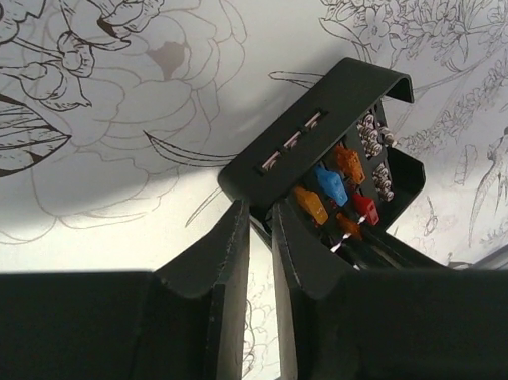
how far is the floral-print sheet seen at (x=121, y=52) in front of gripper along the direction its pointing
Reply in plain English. 2.2 cm along the approach axis.
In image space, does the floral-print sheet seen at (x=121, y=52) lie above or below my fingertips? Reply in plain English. In the image, the floral-print sheet seen at (x=121, y=52) is above the fingertips.
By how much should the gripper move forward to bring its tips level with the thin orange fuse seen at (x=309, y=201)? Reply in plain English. 1.0 cm or so.
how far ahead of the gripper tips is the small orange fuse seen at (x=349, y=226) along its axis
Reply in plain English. 1.5 cm in the pointing direction.
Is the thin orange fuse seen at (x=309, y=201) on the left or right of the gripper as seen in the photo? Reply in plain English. That's right.
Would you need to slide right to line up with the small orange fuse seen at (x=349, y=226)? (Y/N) Y
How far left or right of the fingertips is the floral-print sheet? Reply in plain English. Something like 3.8 cm left.
